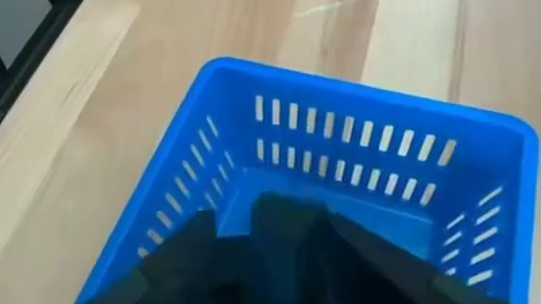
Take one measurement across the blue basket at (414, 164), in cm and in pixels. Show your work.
True span ≈ 11.9 cm
Edge pixels: (140, 180), (536, 184)
Span in pixels = √((536 - 140)² + (184 - 180)²) = 396 px
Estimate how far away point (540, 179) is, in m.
0.182
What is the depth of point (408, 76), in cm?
21.9
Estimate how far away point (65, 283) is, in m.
0.189
